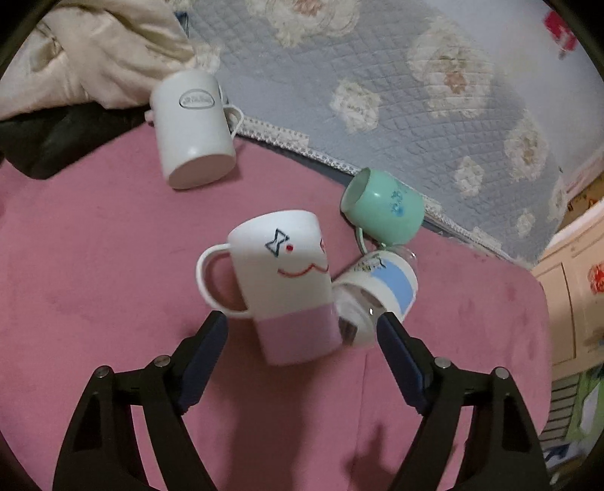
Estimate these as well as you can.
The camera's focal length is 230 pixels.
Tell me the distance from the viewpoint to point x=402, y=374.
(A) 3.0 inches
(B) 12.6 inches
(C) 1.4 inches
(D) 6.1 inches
(A) 3.0 inches
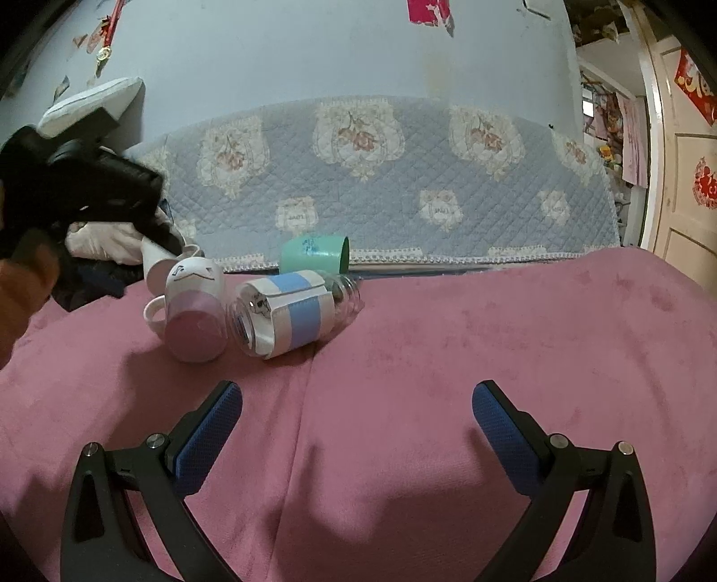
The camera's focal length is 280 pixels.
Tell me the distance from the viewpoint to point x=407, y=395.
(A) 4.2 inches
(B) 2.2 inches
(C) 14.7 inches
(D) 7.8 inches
(D) 7.8 inches
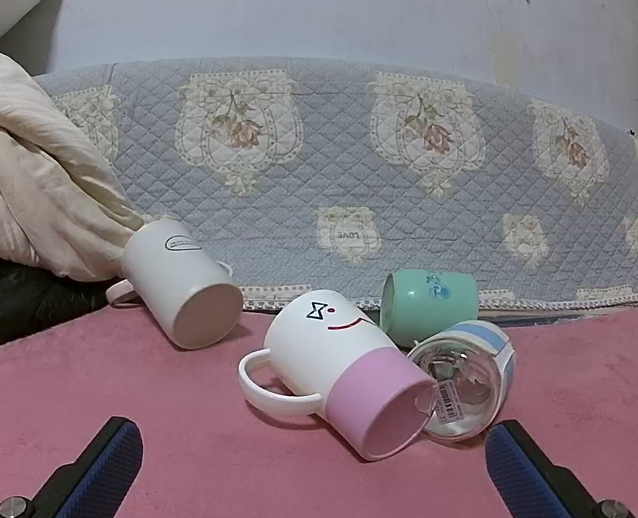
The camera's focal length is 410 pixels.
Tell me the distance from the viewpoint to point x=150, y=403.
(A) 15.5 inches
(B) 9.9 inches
(B) 9.9 inches
